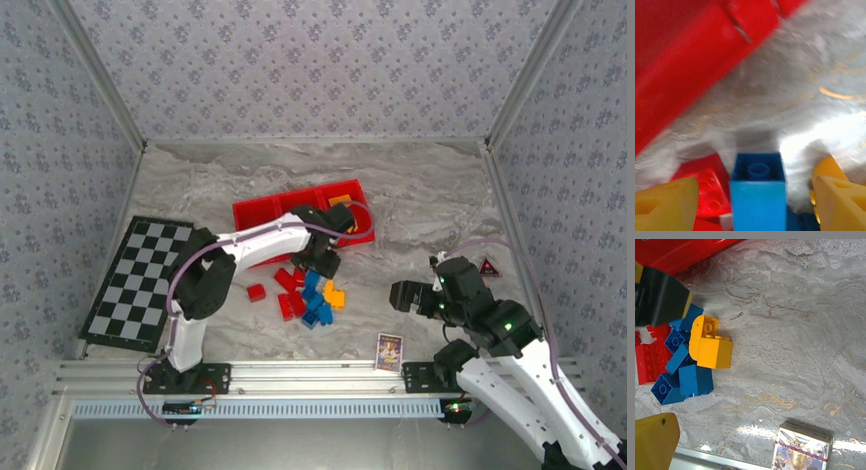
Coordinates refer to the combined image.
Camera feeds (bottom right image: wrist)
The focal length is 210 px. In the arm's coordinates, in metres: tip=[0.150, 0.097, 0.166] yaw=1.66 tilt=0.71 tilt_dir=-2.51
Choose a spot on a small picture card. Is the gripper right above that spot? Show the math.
Small picture card: at (800, 448)
Going straight down, the gripper lands at: (834, 392)
Error right in the image ≈ -0.037 m
Error up in the image ≈ -0.060 m
Image right, in the arm's axes = (cos(yaw), sin(yaw)) = (cos(1.66), sin(1.66)) = (-0.089, 0.996)
Image up, in the arm's axes = (-sin(yaw), cos(yaw)) = (-0.996, -0.089)
Move = error right · image right + error up · image up = -0.037 · (-0.089, 0.996) + (-0.060) · (-0.996, -0.089) = (0.063, -0.032) m
Goal = tip + move = (0.150, 0.097) + (0.063, -0.032) = (0.213, 0.065) m
Length of the move = √(0.063² + (-0.032)²) = 0.071 m
Lined up (within 0.02 m)? 0.071 ≥ 0.02, so no
